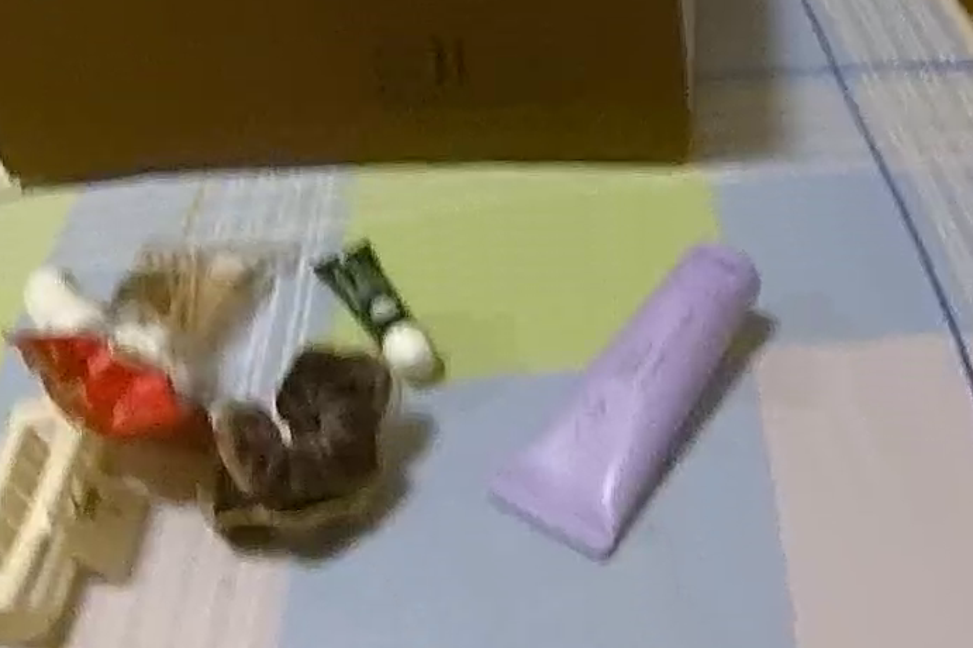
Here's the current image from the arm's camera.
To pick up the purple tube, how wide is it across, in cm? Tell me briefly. The real width of the purple tube is roughly 3.4 cm.
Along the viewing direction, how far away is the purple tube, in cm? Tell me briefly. In this image, the depth of the purple tube is roughly 30.2 cm.
